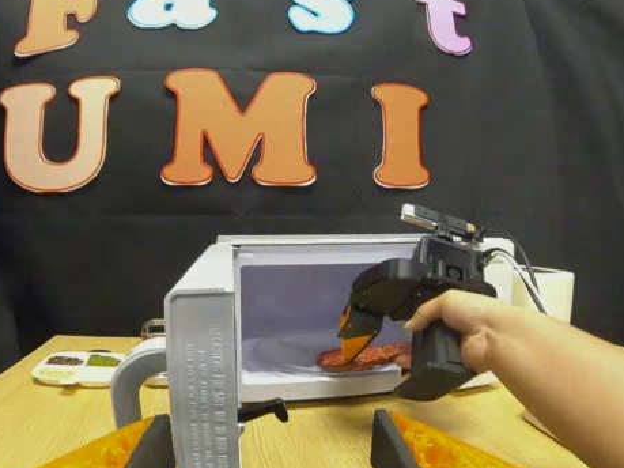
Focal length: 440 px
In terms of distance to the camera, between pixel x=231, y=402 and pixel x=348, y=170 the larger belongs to pixel x=348, y=170.
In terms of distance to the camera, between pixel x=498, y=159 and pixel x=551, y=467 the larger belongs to pixel x=498, y=159.
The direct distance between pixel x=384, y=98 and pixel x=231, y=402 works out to 107cm.
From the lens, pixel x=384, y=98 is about 110cm away.
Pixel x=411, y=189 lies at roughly 113cm from the camera.
